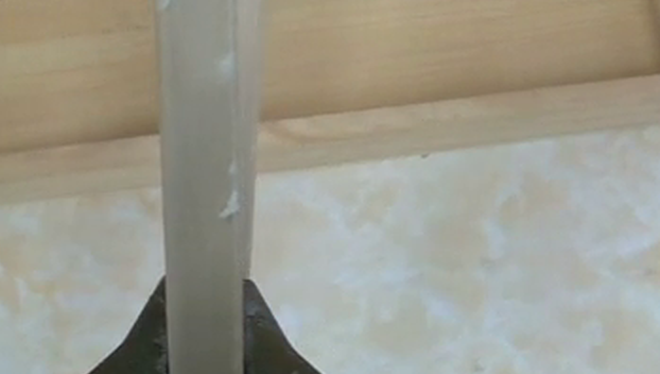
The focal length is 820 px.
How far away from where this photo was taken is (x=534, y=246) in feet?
1.684

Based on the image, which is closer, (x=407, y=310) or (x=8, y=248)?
(x=8, y=248)

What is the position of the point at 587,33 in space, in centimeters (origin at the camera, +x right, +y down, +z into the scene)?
(16.1, -9.8, 55.0)

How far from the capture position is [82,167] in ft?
1.390

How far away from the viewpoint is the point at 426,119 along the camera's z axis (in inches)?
18.11

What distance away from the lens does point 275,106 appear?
50.0cm

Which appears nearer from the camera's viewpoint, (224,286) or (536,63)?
(224,286)

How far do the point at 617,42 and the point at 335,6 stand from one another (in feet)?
0.595

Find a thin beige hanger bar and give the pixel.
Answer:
(208,63)

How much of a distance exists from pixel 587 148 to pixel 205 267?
48.4 centimetres

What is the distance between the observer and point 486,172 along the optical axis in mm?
519

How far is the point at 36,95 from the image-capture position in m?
0.475

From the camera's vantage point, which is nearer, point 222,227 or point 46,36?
point 222,227

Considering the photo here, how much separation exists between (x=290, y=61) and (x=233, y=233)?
0.435 m

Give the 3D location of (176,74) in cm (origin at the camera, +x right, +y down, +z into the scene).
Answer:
(-1.5, -1.1, 7.7)

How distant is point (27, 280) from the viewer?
45.2 centimetres

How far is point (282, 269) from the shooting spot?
481 millimetres

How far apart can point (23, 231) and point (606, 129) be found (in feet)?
1.168
